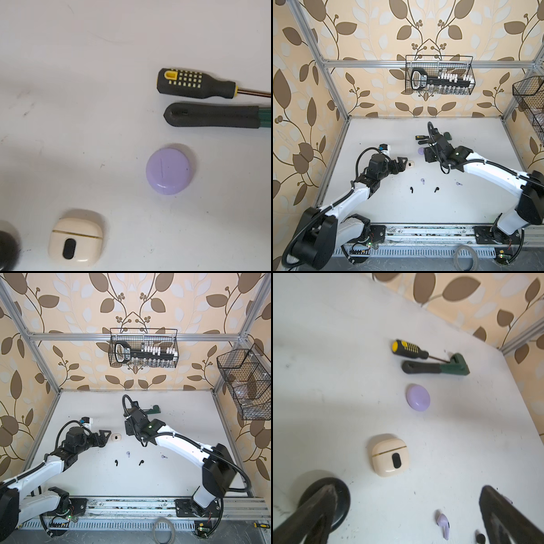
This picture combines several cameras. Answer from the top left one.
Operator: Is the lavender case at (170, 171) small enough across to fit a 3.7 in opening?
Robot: Yes.
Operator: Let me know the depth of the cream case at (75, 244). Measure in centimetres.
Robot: 26.0 cm.
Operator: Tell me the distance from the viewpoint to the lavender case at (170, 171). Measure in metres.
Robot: 0.279 m.
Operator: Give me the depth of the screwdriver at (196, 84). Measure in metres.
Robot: 0.300 m.
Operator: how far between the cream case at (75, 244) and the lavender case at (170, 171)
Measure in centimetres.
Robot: 11.8 cm.
